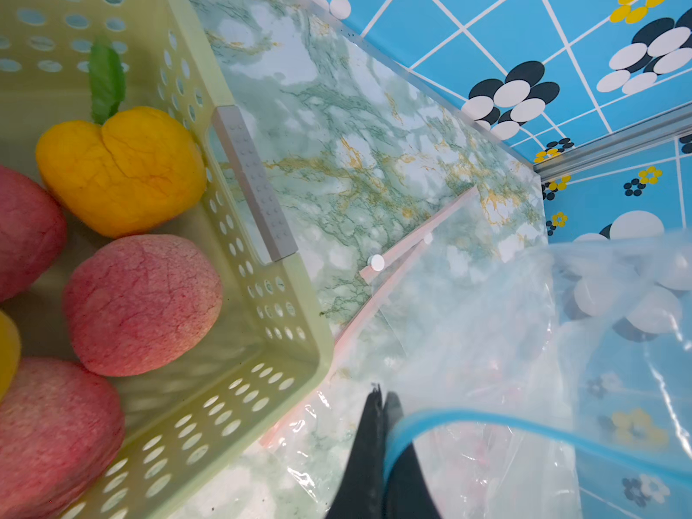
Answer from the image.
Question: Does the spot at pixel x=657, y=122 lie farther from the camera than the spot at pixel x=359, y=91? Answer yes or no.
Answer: Yes.

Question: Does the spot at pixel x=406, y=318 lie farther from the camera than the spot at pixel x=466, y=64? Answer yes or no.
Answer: No.

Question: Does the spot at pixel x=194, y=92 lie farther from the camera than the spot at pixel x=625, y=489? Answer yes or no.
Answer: No.

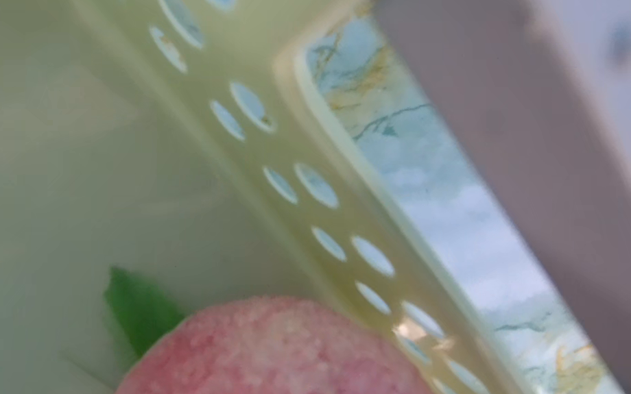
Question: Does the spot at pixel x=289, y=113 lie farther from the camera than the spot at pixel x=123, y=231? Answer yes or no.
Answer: No.

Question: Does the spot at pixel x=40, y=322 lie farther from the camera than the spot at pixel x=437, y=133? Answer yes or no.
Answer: No.

